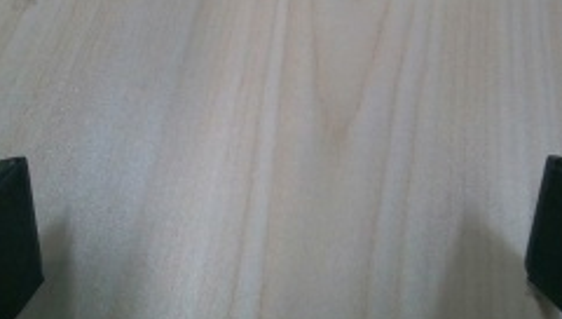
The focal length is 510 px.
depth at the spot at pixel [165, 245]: 3.9 inches
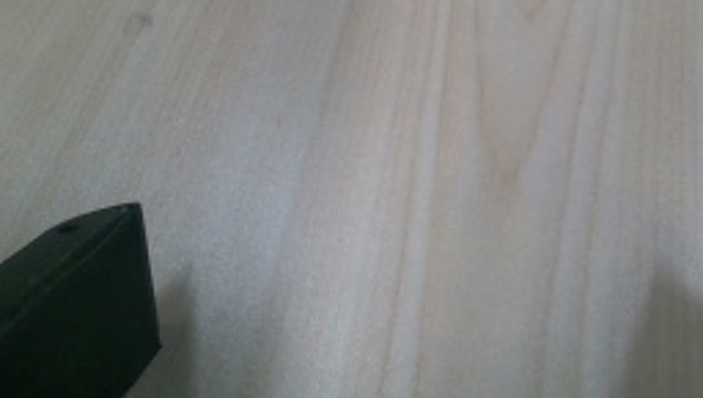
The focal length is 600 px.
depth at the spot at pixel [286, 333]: 3.9 inches
